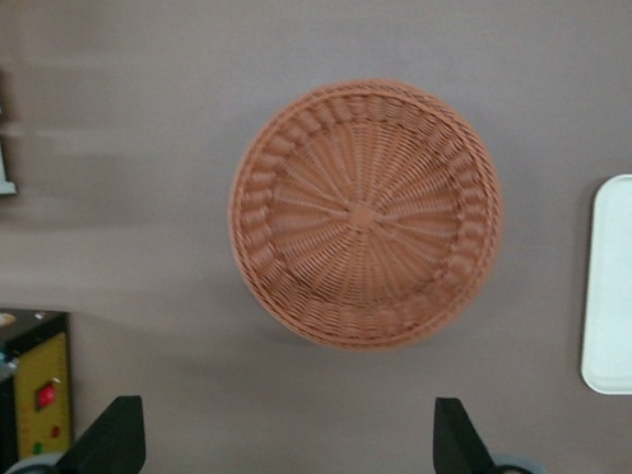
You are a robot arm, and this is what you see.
Could you tell me how far apart point (x=115, y=325) and point (x=526, y=55) really are? Round it. Tell me briefly.
approx 59 centimetres

Could you tell me how far apart point (x=493, y=235) and point (x=237, y=106) really are? Round it. Tell me briefly.
approx 32 centimetres

Could you tell me how far apart point (x=403, y=207) and point (x=478, y=333) really are? Round it. Tell me briefly.
approx 18 centimetres

Identify whichever of point (x=493, y=235) and point (x=442, y=395) lies farther from the camera. Tell me briefly.
Point (x=442, y=395) is further.

Estimate the camera's range to point (x=478, y=333). Round it. Tell me briefly.
Roughly 59 centimetres from the viewpoint.

Work out how far point (x=115, y=325) is from the camera's viewpoint. Round it. Tell me briefly.
Somewhere near 62 centimetres.

